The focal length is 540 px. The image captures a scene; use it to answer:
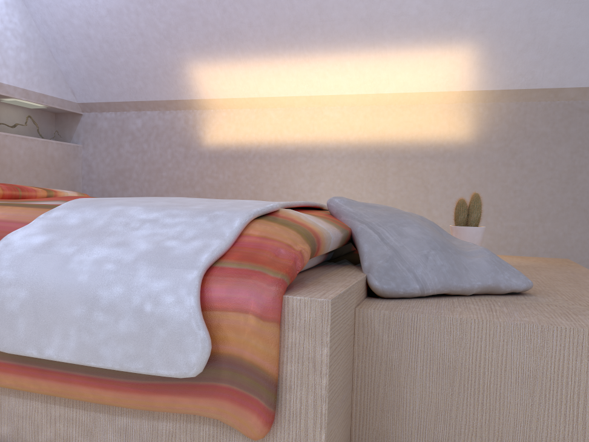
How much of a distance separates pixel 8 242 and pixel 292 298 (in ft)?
1.98

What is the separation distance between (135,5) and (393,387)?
359cm

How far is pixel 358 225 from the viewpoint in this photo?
1.39 metres

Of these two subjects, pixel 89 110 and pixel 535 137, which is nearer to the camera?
pixel 535 137

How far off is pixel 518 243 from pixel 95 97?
3556 millimetres

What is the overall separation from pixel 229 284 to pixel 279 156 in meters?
3.32

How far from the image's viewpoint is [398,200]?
12.9 ft

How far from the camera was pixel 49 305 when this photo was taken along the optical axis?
98 centimetres

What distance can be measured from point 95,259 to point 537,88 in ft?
11.1

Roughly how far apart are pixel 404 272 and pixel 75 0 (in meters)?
3.71

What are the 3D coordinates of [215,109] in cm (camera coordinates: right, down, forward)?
(-64, -90, 434)

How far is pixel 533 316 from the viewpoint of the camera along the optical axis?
1062 mm

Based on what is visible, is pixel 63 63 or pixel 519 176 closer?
pixel 519 176

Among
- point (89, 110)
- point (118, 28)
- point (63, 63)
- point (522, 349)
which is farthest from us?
point (89, 110)

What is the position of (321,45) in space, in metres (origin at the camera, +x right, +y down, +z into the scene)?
(0.18, -1.21, 3.71)

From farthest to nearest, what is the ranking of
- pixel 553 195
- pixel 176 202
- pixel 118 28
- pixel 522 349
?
1. pixel 118 28
2. pixel 553 195
3. pixel 176 202
4. pixel 522 349

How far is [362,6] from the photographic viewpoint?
345cm

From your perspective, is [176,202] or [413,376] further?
[176,202]

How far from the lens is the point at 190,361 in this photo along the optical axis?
89cm

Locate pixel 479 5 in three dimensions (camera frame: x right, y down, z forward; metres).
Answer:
(1.13, -1.31, 3.27)

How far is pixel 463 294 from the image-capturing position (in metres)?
1.28

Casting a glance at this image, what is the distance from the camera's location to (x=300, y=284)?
1.04 metres

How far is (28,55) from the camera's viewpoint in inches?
162
